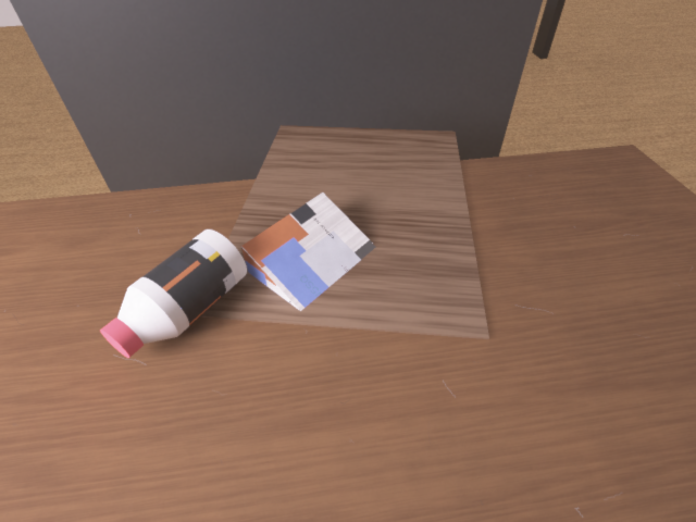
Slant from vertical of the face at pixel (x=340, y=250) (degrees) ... 65
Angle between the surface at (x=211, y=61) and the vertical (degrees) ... 0
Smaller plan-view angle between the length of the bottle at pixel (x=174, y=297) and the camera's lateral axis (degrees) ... 57
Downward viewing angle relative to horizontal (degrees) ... 45
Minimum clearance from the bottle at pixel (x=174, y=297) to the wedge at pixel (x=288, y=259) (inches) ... 0.4
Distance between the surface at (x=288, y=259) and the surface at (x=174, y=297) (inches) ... 4.2
